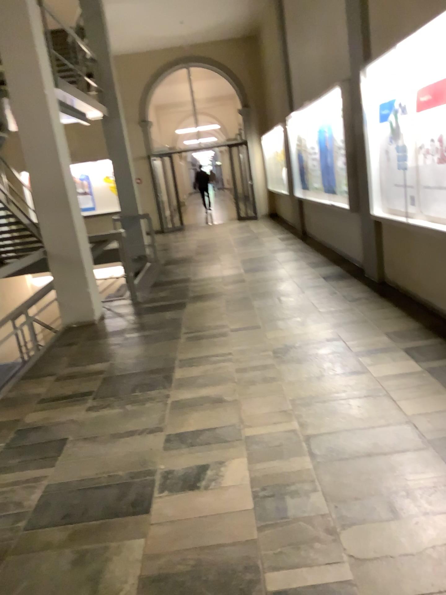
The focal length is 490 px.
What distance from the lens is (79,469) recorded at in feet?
8.53

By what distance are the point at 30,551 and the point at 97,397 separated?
1476mm

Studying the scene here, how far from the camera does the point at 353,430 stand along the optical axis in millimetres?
2590

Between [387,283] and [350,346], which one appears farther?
[387,283]

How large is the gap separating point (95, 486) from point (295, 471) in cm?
98

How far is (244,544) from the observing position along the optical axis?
1.91 m

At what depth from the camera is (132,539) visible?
79.6 inches

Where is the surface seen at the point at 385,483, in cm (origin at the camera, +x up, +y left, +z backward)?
(-81, -70, -214)

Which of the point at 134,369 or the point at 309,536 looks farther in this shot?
the point at 134,369

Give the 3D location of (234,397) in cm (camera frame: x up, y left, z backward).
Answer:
(-66, -7, -318)

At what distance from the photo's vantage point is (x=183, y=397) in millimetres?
3285

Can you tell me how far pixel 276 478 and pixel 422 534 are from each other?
668 mm

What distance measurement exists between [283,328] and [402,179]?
1652 millimetres

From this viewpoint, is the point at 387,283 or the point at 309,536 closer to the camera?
the point at 309,536

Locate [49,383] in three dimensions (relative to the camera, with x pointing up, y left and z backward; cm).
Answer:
(-68, 137, -385)

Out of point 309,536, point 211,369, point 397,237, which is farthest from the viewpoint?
point 397,237

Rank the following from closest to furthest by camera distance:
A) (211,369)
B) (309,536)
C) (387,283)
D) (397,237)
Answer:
(309,536) < (211,369) < (397,237) < (387,283)

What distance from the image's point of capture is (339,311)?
4.61 meters

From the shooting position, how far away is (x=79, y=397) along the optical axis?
11.5ft

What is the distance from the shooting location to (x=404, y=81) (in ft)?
13.1

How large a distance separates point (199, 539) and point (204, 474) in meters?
0.44

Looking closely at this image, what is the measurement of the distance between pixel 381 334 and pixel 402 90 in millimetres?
2008

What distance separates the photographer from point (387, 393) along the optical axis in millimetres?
2930
